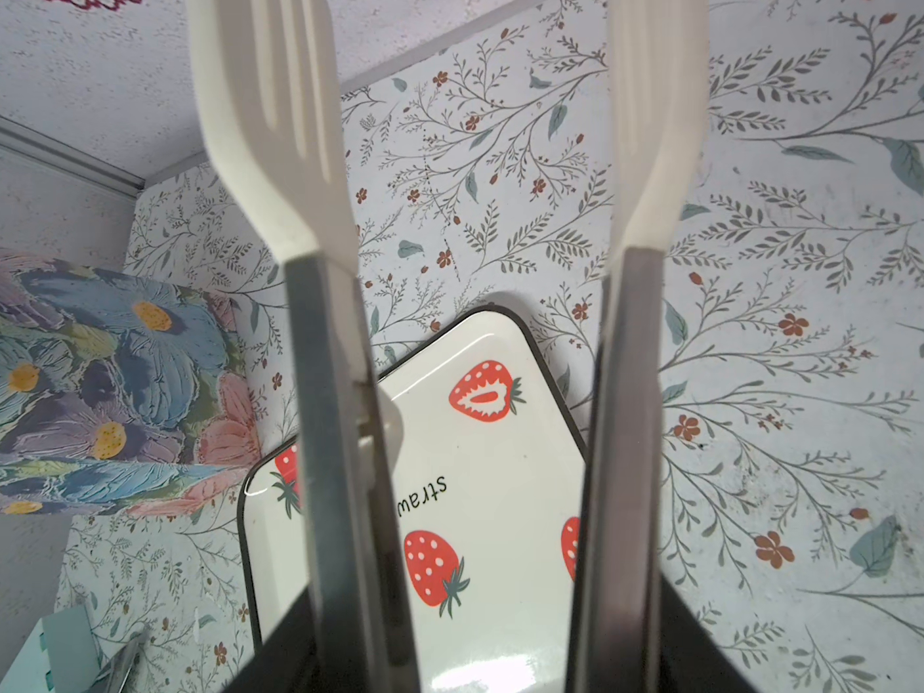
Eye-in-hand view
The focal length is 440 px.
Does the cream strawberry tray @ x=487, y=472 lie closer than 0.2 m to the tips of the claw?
No.
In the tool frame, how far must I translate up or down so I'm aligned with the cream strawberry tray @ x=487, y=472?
Down: 0.185 m.
